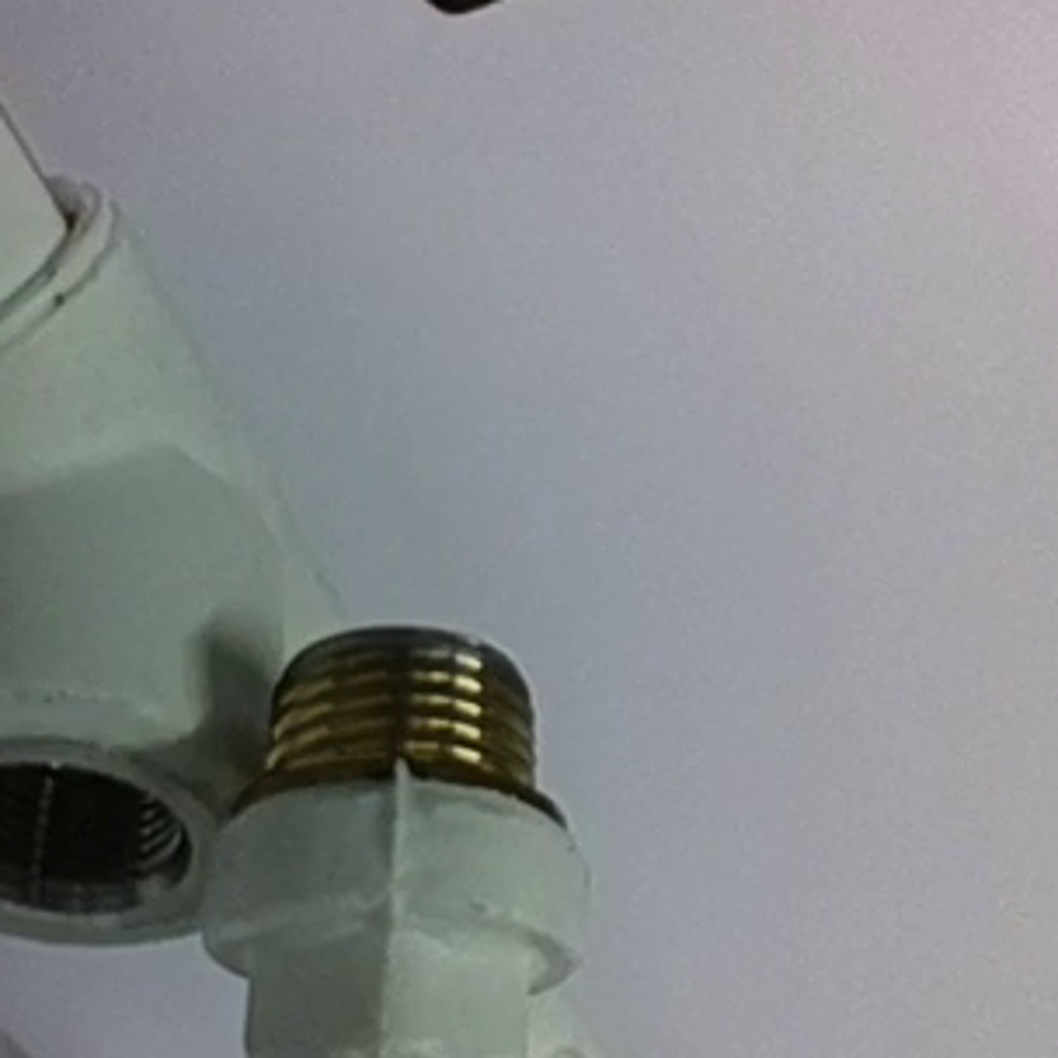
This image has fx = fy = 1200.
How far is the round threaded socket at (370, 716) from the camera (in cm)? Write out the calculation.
True span ~ 1.9 cm
Endpoints: (274, 711), (535, 726)
Span in the image = sqrt((535 - 274)**2 + (726 - 711)**2) = 261 px
Depth = focal length * true span / span in the image = 1200 * 1.9 / 261 = 8.7 cm
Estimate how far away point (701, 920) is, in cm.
67.5
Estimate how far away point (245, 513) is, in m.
0.118
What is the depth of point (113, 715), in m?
0.090
